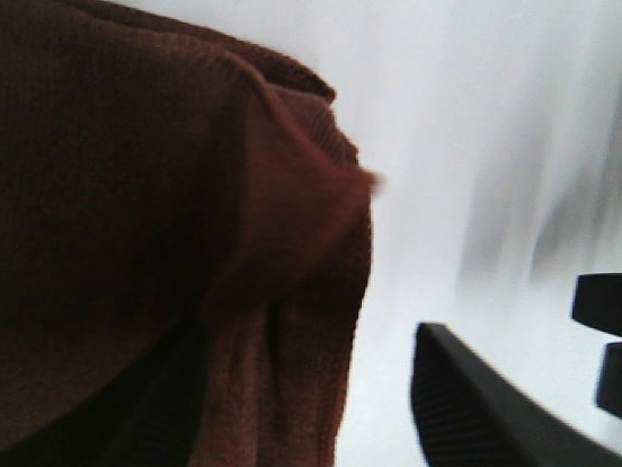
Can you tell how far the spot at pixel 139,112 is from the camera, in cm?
12.2 centimetres.
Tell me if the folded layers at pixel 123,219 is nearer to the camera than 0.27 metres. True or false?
True.
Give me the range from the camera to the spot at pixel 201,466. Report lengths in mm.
146 millimetres.
